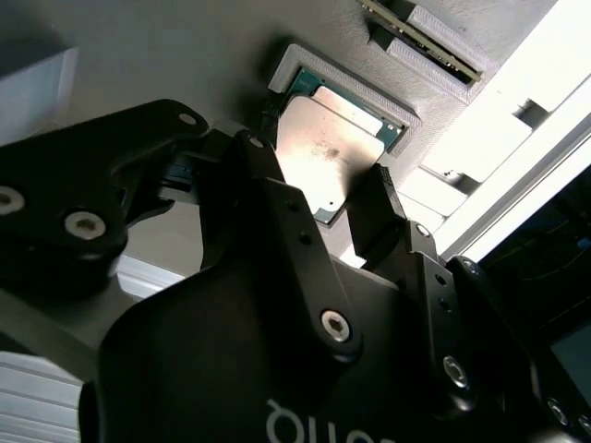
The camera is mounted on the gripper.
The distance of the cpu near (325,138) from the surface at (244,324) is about 0.091 meters.
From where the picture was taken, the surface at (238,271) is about 0.079 meters away.
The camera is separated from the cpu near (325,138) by 0.142 meters.
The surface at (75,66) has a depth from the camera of 0.136 meters.
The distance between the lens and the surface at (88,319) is 0.062 meters.
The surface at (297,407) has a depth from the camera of 0.060 meters.
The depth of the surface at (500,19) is 0.128 meters.
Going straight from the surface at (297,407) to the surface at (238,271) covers 0.030 meters.
